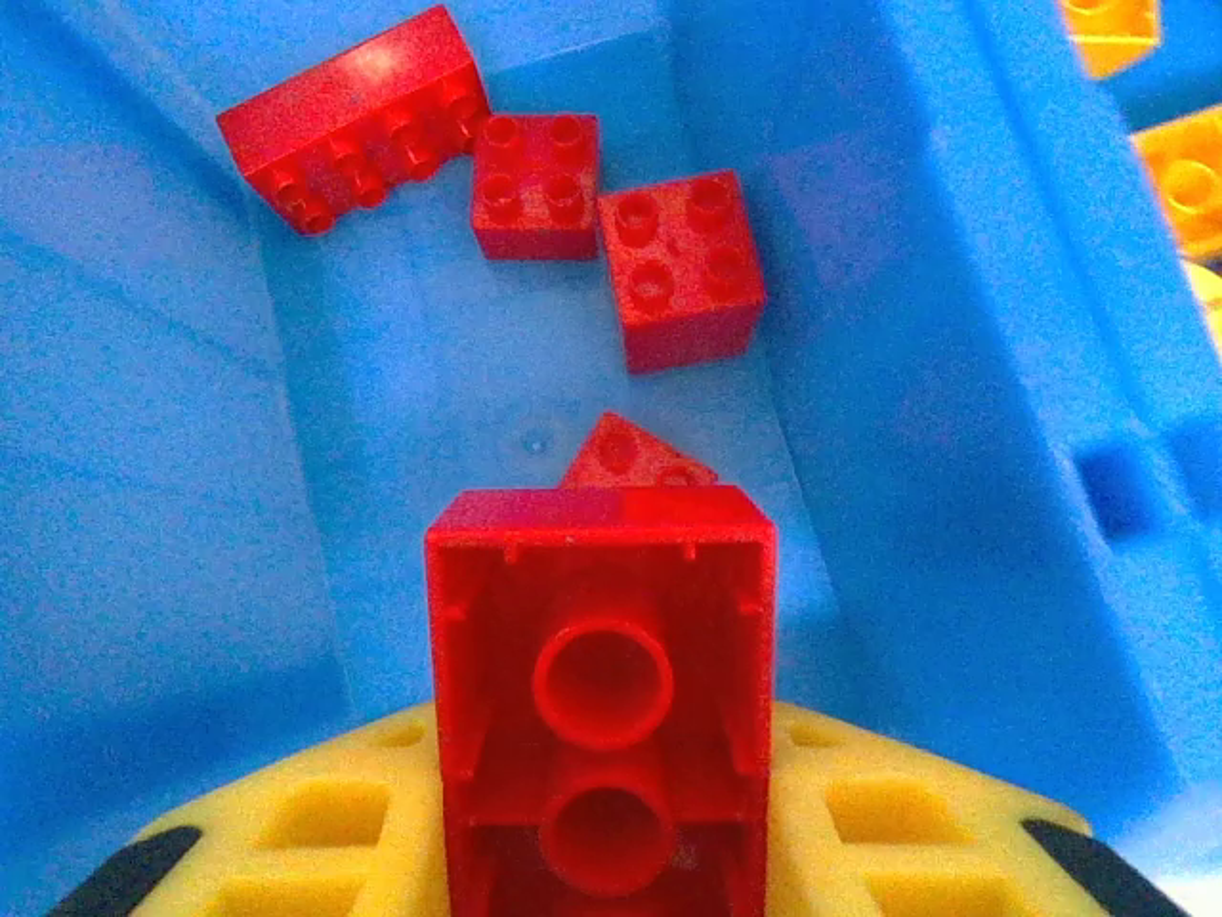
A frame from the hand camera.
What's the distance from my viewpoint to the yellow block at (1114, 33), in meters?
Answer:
0.182 m
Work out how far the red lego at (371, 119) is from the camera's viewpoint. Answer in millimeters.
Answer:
181 mm
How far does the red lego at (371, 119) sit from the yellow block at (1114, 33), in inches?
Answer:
7.2 in
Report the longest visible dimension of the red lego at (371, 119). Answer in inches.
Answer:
2.4 in
